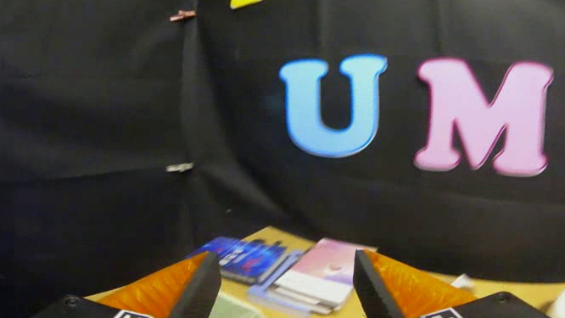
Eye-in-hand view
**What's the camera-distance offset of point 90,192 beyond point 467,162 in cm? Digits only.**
26.9

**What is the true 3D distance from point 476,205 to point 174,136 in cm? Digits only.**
109.8

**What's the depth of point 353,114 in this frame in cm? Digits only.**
73.8

